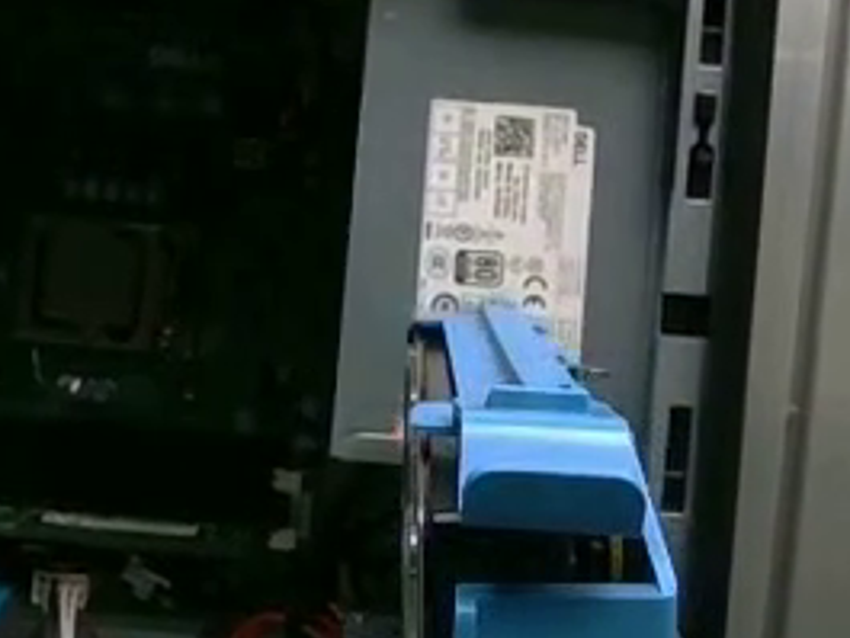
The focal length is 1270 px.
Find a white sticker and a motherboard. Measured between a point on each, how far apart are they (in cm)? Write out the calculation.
White sticker: at (511, 168), depth ≈ 32.4 cm
Motherboard: at (4, 280), depth ≈ 45.7 cm
Difference in the image plane ≈ 18.1 cm
Depth difference = 45.7 - 32.4 = 13.3 cm
Total distance = sqrt(difference in the image plane^2 + depth difference^2) = sqrt(18.1^2 + 13.3^2) = 22.5 cm
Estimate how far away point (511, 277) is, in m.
0.324
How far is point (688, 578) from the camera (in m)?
0.312
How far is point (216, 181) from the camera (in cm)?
46.0
